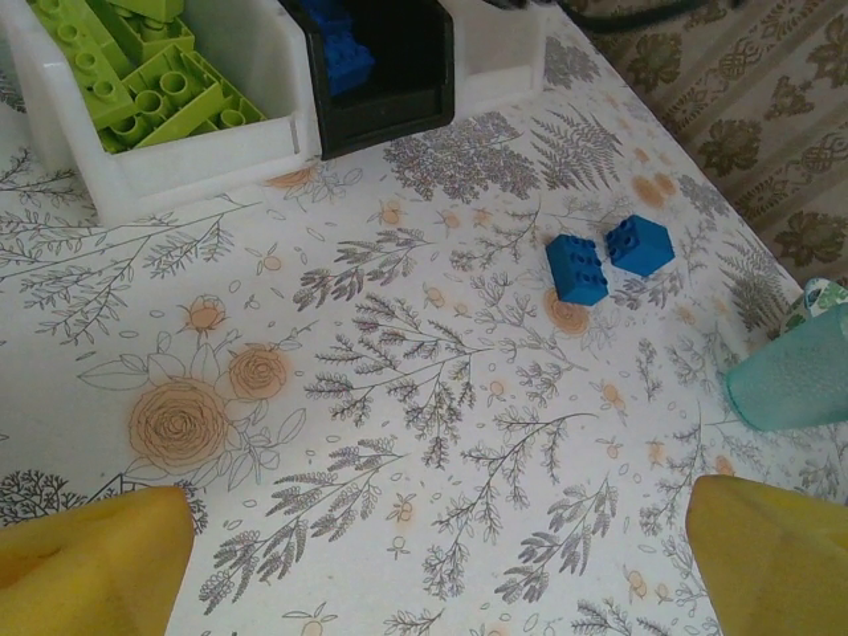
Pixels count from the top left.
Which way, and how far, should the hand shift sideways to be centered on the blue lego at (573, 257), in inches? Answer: About 4.0 inches right, I think.
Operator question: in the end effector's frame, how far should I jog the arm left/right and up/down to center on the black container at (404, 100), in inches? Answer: The gripper should go 0.7 inches left and 2.1 inches up.
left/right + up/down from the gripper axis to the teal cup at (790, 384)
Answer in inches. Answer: To center the teal cup at (790, 384) on the tool axis, the gripper moves 10.0 inches right and 5.1 inches down.
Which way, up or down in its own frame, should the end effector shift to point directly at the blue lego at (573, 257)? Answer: For pointing at the blue lego at (573, 257), the required vertical shift in the end effector's frame is down.
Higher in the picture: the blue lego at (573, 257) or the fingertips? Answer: The blue lego at (573, 257) is higher in the picture.
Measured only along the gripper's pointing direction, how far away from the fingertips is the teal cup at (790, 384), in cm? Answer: Close to 23.8 centimeters.
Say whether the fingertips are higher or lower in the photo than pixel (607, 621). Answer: In the photo, the fingertips appear higher than pixel (607, 621).
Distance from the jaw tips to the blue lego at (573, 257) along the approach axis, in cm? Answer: About 28.4 centimeters along the axis.
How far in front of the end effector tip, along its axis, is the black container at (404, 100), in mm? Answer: Still 293 millimeters.
